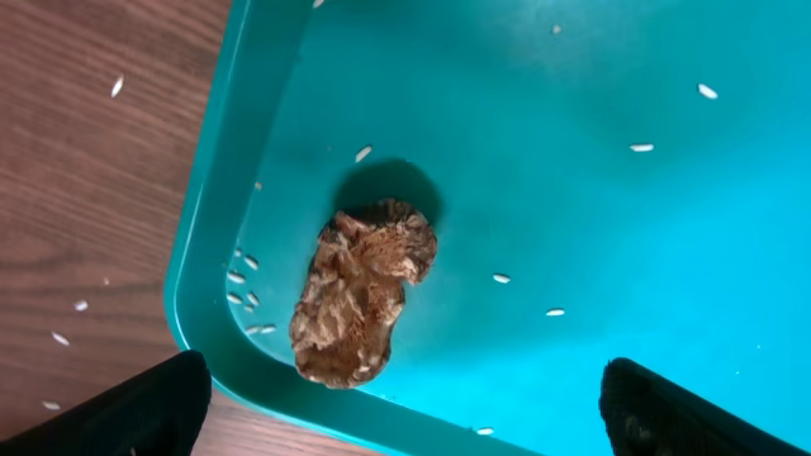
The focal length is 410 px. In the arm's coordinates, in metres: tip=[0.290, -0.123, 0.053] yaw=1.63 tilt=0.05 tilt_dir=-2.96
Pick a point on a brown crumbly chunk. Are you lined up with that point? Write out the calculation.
Brown crumbly chunk: at (375, 252)
Spot straight below the gripper: (405, 280)
Error right in the image ≈ -0.010 m
Error up in the image ≈ 0.008 m
Image right, in the arm's axes = (cos(yaw), sin(yaw)) = (cos(1.63), sin(1.63)) = (-0.059, 0.998)
Image up, in the arm's axes = (-sin(yaw), cos(yaw)) = (-0.998, -0.059)
Move = error right × image right + error up × image up = -0.010 × (-0.059, 0.998) + 0.008 × (-0.998, -0.059) = (-0.007, -0.010) m
Target = tip + move = (0.290, -0.123) + (-0.007, -0.010) = (0.283, -0.133) m
Distance to move = √((-0.007)² + (-0.010)²) = 0.012 m
Lined up (within 0.02 m)? 0.012 < 0.02, so yes
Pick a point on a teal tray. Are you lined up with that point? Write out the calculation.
Teal tray: at (651, 240)
Spot straight below the gripper: (405, 280)
Error right in the image ≈ 0.087 m
Error up in the image ≈ 0.009 m
Image right, in the arm's axes = (cos(yaw), sin(yaw)) = (cos(1.63), sin(1.63)) = (-0.059, 0.998)
Image up, in the arm's axes = (-sin(yaw), cos(yaw)) = (-0.998, -0.059)
Move = error right × image right + error up × image up = 0.087 × (-0.059, 0.998) + 0.009 × (-0.998, -0.059) = (-0.014, 0.086) m
Target = tip + move = (0.290, -0.123) + (-0.014, 0.086) = (0.276, -0.037) m
Distance to move = √((-0.014)² + 0.086²) = 0.087 m
Lined up (within 0.02 m)? 0.087 ≥ 0.02, so no
